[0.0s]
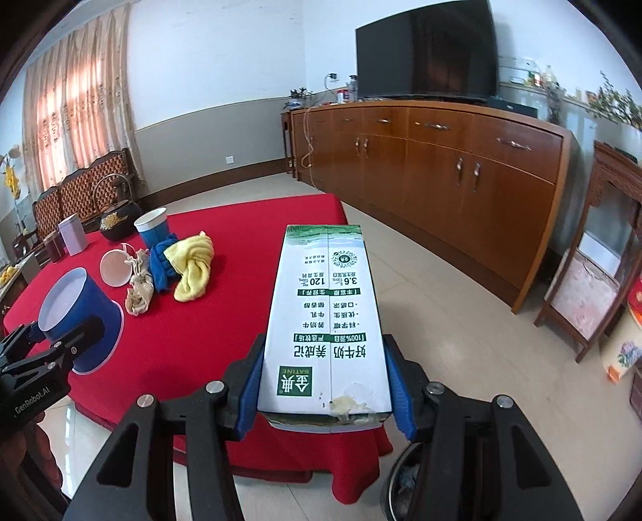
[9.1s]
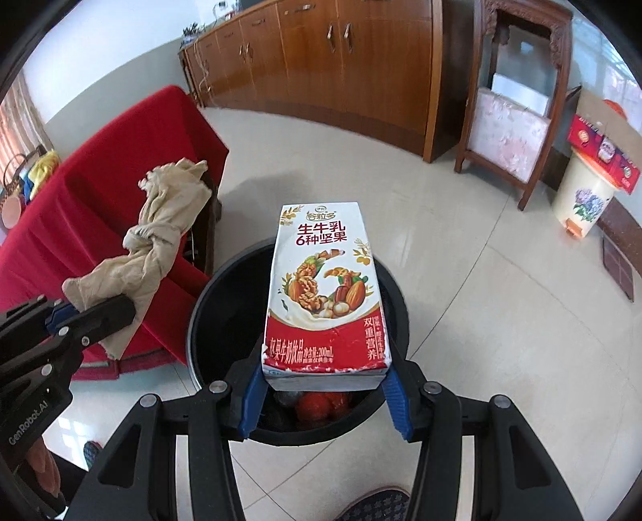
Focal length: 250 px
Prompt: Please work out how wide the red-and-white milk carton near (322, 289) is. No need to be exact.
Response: 5 centimeters, roughly.

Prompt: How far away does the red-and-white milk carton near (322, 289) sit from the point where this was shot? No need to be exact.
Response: It's about 11 centimeters away.

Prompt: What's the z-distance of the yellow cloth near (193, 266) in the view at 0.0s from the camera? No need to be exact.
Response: It's roughly 31 centimeters from the lens.

